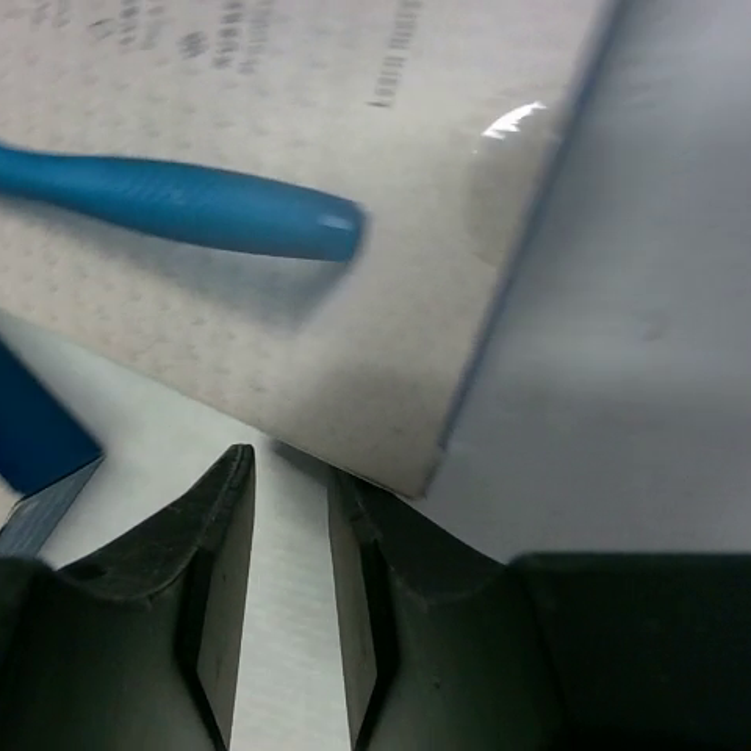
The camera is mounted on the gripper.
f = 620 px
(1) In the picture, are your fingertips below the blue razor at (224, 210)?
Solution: Yes.
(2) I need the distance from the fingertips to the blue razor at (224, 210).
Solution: 2.5 in.
